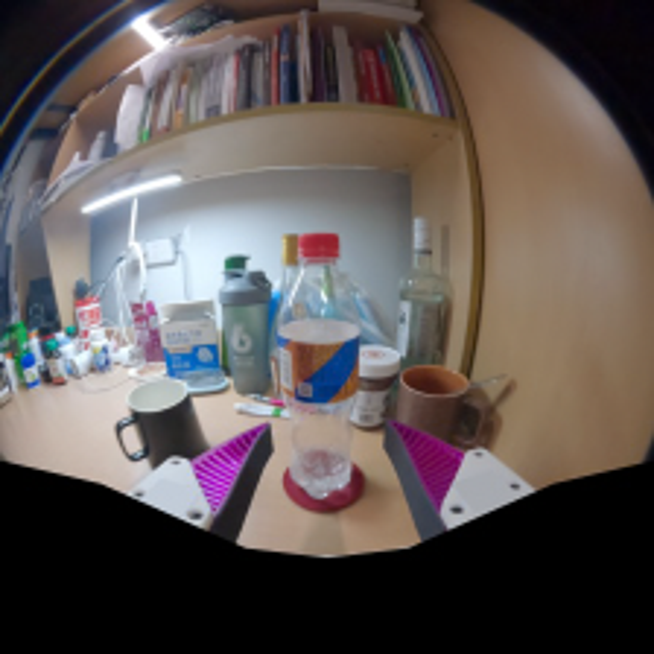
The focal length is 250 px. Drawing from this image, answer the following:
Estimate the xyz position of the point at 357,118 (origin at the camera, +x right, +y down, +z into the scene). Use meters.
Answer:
(0.043, -0.306, 0.280)

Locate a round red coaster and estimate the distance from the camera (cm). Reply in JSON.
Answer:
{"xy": [325, 494], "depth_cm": 22.3}

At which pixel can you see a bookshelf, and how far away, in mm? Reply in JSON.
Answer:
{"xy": [278, 132], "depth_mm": 322}

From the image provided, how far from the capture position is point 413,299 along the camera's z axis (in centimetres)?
39.3

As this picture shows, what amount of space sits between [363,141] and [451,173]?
6.54 inches

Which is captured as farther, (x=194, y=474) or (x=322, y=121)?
(x=322, y=121)

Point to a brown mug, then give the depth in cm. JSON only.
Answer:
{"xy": [439, 398], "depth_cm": 27.4}

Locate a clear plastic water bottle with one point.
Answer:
(316,345)

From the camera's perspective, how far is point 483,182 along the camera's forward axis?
282mm

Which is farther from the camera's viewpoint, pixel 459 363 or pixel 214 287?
pixel 214 287

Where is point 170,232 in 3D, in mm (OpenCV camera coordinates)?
(-496, -293, 649)

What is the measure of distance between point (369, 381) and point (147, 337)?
1.799 ft

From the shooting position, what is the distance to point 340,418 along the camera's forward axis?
0.192 metres

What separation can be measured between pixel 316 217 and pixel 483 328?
52.3 centimetres

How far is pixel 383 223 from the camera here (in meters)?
0.672

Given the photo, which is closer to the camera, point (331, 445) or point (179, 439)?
point (331, 445)

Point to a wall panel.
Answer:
(556, 264)

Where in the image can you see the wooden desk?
[89,462]

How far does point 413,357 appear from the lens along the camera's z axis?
1.343 ft

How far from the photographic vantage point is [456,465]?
0.281 feet

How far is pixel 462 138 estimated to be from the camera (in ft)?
0.874

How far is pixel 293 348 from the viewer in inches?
6.86

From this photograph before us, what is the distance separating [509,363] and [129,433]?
1.844ft
